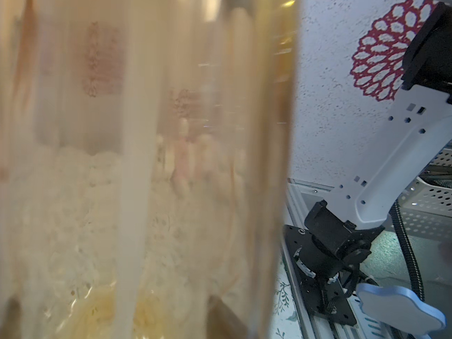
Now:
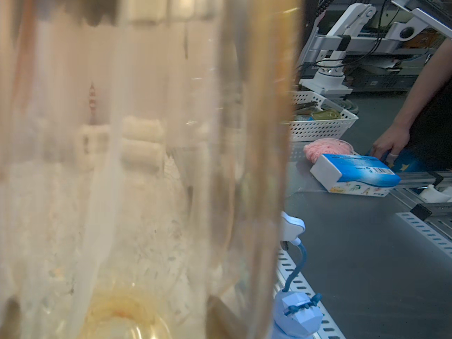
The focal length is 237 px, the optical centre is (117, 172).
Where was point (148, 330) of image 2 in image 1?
moved
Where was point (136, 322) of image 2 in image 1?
moved
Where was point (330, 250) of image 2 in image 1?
out of view
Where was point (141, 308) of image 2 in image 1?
moved
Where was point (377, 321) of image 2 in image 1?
out of view
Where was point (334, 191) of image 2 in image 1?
out of view
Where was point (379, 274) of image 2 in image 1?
out of view
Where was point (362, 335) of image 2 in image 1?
out of view
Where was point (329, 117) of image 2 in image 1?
out of view
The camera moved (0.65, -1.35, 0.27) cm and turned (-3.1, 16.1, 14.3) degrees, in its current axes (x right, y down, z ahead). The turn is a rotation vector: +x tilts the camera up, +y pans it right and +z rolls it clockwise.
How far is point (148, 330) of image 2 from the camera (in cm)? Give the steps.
Match in image 1: it moved, so can't triangulate
Depth by eye ≈ 6.8 cm
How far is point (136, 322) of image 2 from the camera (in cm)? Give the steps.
Match in image 1: it moved, so can't triangulate
Depth by eye ≈ 7.0 cm
